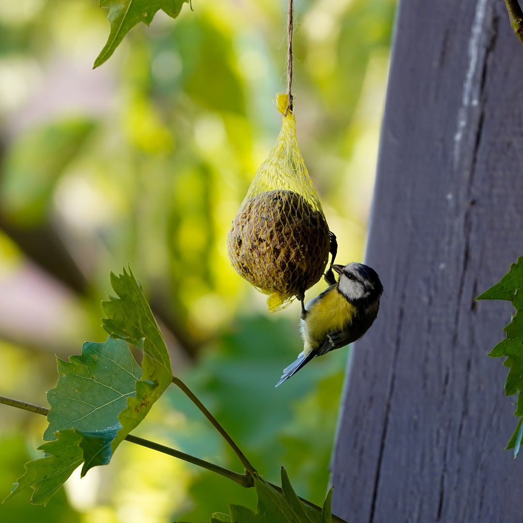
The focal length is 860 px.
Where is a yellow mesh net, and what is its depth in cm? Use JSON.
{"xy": [280, 224], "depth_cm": 51.2}
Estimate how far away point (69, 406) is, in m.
0.471
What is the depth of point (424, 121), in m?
0.615
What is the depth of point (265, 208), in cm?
51.6
